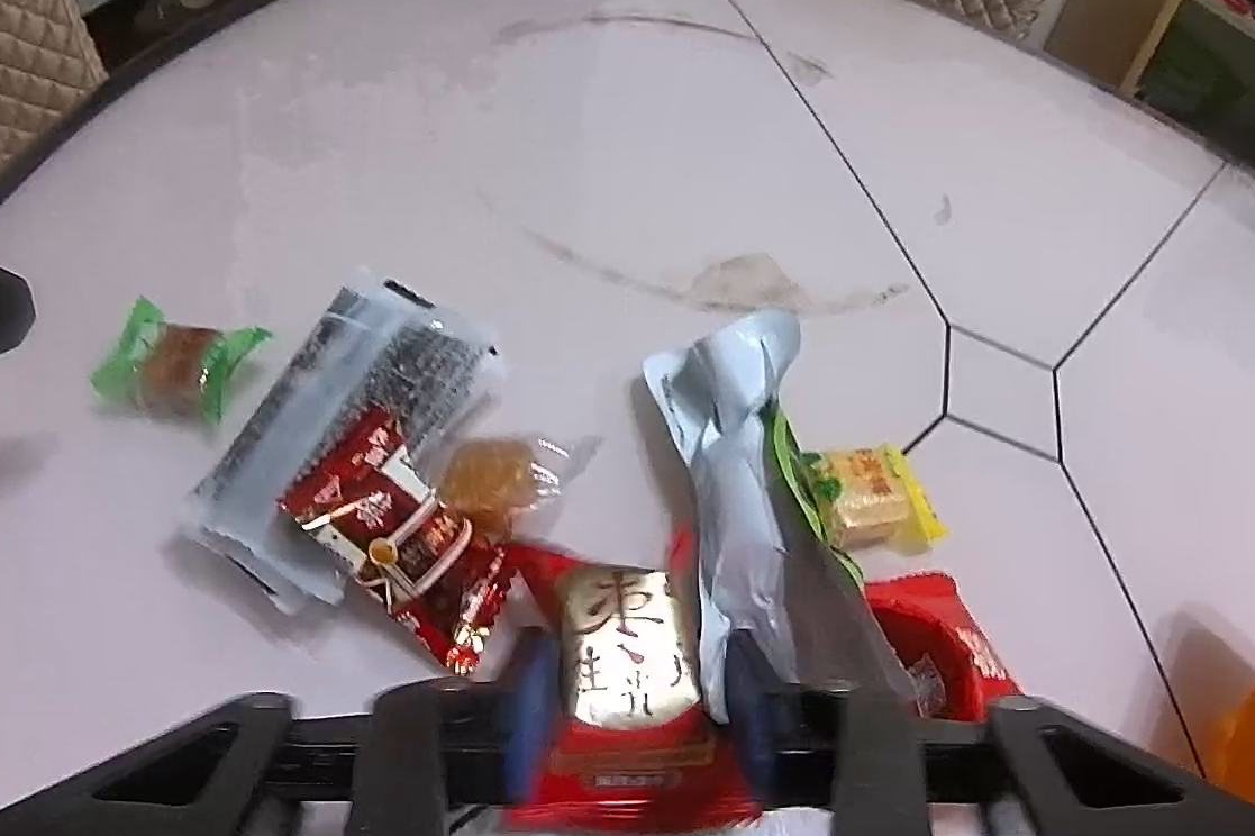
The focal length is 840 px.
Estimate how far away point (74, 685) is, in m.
0.155
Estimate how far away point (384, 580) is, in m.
0.169
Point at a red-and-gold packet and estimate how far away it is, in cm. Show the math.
Location: (423, 560)
Opposite edges: (327, 452), (494, 618)
Span in pixels = sqrt((494 - 327)**2 + (618 - 452)**2) = 235 px
True span ~ 5.2 cm
Distance = focal length * true span / span in pixels = 840 * 5.2 / 235 = 18.6 cm
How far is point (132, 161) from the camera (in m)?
0.260
